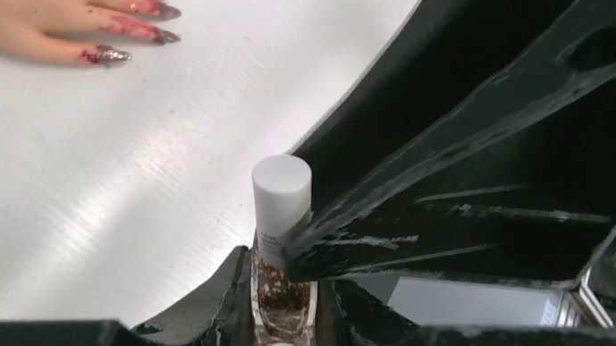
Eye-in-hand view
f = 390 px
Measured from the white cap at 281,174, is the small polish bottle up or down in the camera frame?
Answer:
Down.
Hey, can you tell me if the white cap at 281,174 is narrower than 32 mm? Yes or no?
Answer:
Yes.
